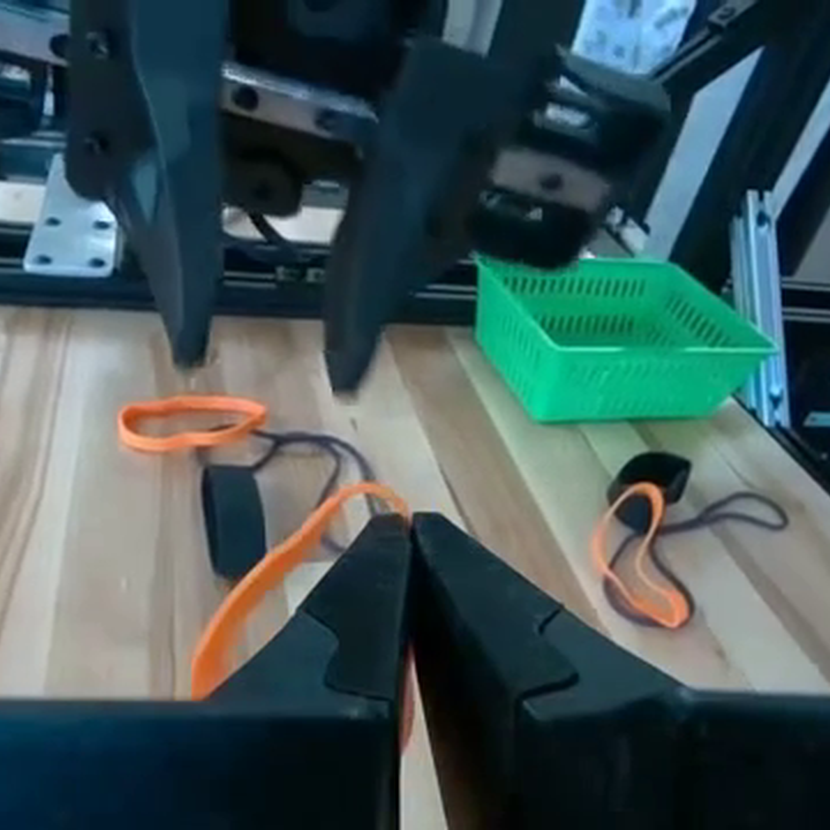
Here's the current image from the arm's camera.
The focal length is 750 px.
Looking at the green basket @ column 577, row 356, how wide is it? 166 millimeters.
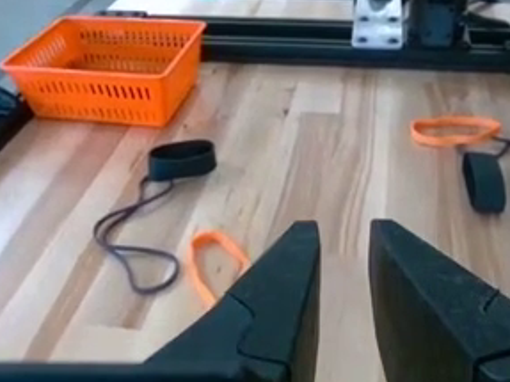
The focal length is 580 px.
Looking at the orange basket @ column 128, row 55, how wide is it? 163 millimeters.
